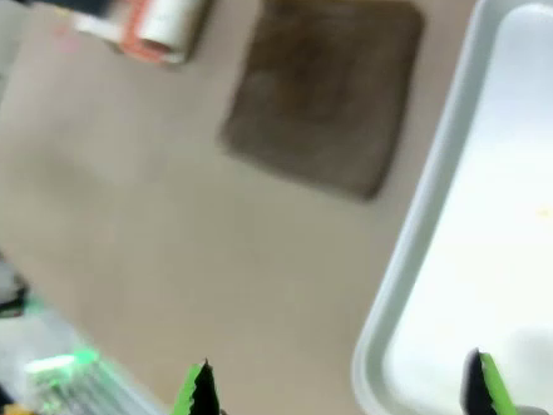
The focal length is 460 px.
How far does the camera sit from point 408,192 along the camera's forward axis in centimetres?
32.9

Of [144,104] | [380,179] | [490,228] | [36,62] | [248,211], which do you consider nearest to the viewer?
[490,228]

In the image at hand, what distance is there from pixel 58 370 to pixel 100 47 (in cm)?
52.8

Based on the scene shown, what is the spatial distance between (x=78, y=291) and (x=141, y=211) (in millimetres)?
149

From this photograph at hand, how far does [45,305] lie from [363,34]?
1.692ft

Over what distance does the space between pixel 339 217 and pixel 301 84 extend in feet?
0.383

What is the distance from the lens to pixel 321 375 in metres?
0.344

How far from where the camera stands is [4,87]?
27.72 inches

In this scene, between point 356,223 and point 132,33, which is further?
point 132,33

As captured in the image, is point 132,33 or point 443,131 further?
point 132,33

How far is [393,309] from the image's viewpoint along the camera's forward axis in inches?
12.25

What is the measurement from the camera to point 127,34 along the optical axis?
42.0cm

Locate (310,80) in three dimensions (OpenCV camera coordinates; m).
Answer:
(0.029, -0.106, 0.374)

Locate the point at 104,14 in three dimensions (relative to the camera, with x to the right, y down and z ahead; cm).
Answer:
(-16.8, -19.5, 40.8)

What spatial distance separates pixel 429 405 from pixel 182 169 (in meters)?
0.310

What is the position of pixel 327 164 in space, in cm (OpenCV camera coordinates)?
(4.1, -3.4, 35.8)

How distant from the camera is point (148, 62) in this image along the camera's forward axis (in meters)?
0.495

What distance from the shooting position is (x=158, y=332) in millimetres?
440

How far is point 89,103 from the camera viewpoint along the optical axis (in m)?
0.546

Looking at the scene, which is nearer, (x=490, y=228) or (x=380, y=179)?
(x=490, y=228)

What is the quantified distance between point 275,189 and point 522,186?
19.9cm

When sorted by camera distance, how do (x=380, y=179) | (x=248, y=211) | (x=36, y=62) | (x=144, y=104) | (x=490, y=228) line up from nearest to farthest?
1. (x=490, y=228)
2. (x=380, y=179)
3. (x=248, y=211)
4. (x=144, y=104)
5. (x=36, y=62)

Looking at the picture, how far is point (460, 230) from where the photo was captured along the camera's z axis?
1.003 ft
